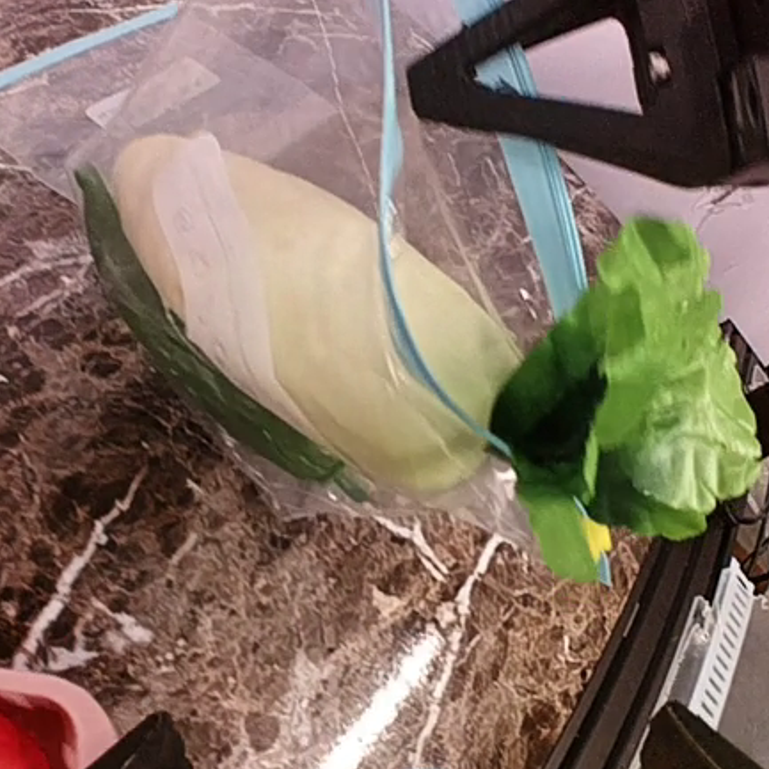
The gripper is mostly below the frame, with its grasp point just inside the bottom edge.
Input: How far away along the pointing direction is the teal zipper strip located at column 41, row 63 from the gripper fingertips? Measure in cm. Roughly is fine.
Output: 31 centimeters more.
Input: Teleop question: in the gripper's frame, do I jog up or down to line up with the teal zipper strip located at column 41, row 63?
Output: You'd move up.
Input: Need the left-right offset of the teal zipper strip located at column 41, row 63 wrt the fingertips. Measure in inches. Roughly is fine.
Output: My estimate is 10 inches left.
